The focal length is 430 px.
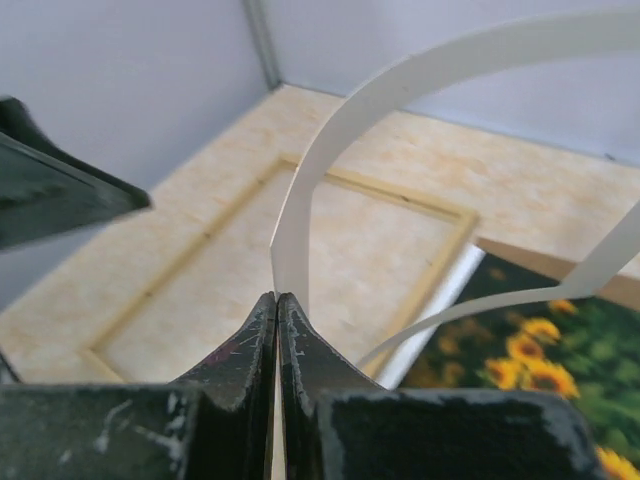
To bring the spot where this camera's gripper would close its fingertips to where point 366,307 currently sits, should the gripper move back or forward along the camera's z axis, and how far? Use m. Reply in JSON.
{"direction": "forward", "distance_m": 0.372}

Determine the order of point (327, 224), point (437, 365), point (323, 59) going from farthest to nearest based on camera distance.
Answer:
point (323, 59) > point (327, 224) > point (437, 365)

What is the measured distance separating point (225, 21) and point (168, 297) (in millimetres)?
550

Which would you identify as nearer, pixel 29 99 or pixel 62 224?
pixel 62 224

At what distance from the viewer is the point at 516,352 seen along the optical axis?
1.484 ft

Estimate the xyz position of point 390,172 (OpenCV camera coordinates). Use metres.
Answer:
(0.106, -0.103, 0.672)

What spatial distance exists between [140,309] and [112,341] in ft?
0.18

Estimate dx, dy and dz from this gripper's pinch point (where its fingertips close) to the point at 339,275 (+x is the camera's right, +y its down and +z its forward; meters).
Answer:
(0.038, 0.024, 0.411)

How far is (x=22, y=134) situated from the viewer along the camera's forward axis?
28.0 centimetres

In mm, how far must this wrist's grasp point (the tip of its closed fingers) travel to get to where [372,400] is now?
117

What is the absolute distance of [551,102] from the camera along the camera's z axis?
624 millimetres

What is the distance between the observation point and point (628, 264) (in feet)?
1.64

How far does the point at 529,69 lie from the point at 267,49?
1.689 feet

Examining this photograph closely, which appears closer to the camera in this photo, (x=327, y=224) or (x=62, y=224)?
(x=62, y=224)

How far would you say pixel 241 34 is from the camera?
857mm

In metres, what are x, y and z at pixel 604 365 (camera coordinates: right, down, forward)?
(0.272, 0.120, 0.430)

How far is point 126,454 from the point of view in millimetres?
29

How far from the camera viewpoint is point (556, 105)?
62.3 centimetres

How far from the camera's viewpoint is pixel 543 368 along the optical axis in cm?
43.8

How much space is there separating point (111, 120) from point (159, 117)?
3.68 inches

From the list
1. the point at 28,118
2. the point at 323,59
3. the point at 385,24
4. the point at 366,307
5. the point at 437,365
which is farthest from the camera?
the point at 323,59

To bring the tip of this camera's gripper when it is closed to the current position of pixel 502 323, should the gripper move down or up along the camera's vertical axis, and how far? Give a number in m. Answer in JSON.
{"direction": "down", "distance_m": 0.068}

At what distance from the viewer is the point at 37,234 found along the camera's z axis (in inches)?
8.20

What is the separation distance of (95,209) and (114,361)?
0.39 metres

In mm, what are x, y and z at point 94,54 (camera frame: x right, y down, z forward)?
(-354, -291, 652)

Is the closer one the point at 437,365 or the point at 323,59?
the point at 437,365

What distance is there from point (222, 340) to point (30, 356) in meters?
0.28
